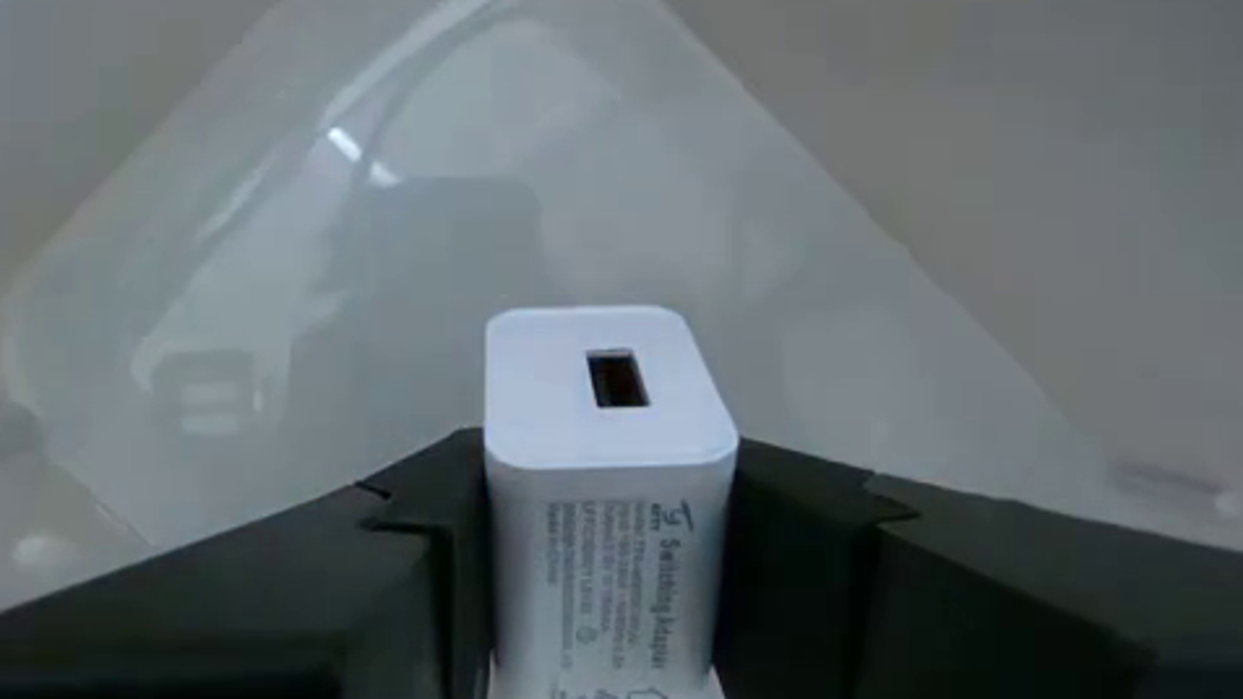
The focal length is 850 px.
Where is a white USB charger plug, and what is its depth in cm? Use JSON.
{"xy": [611, 431], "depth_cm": 8.3}
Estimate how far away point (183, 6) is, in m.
0.15
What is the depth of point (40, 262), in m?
0.15
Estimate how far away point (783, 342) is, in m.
0.16
